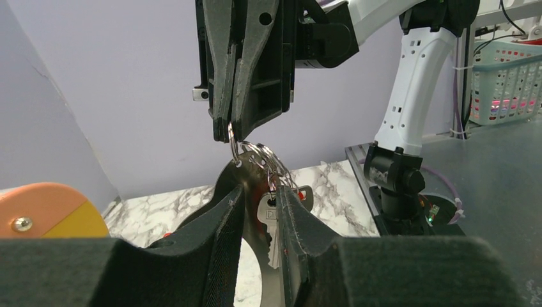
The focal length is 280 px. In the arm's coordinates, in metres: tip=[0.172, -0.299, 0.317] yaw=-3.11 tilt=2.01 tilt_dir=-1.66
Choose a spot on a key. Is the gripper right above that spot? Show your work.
Key: pixel (266, 209)
Where the gripper would land: (266, 213)
Offset right in the image: about -0.001 m
Offset up in the image: about 0.003 m
Image right, in the arm's axes = (cos(yaw), sin(yaw)) = (cos(-3.11), sin(-3.11)) = (-1.000, -0.032)
Image up, in the arm's axes = (-sin(yaw), cos(yaw)) = (0.032, -1.000)
Move = offset right * image right + offset up * image up = -0.001 * (-1.000, -0.032) + 0.003 * (0.032, -1.000) = (0.001, -0.003) m
New position = tip + move = (0.172, -0.299) + (0.001, -0.003) = (0.173, -0.302) m
Length of the move = sqrt(0.001^2 + (-0.003)^2) = 0.003 m
Lined up (within 0.02 m)? 0.003 < 0.02, so yes
